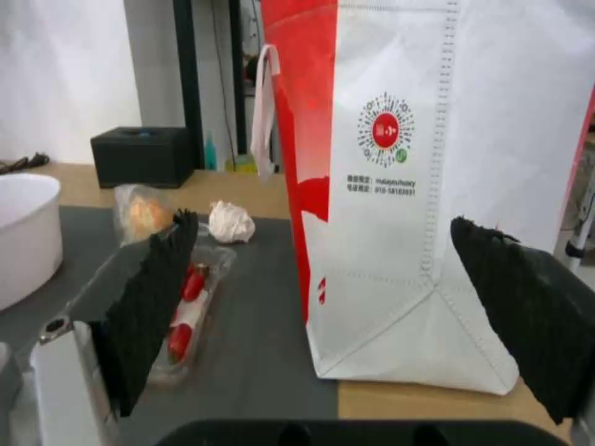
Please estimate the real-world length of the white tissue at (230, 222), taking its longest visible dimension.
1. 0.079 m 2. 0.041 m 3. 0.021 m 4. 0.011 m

1

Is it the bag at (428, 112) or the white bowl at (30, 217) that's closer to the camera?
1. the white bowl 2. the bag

2

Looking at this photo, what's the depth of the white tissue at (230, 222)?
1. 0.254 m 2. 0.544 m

2

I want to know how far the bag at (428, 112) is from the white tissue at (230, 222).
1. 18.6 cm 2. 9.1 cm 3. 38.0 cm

3

